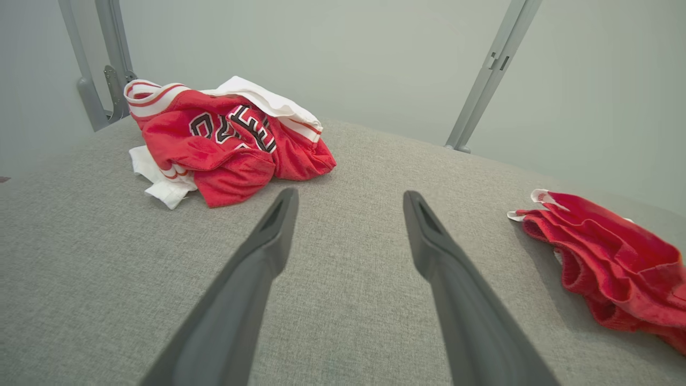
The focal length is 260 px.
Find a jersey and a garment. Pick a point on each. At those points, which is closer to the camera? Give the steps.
Jersey: at (231, 145), depth: about 23.9 cm
Garment: at (610, 258), depth: about 19.8 cm
Depths: 19.8 < 23.9
Answer: garment
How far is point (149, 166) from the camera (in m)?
0.24
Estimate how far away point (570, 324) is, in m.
0.20
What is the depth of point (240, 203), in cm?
23.9
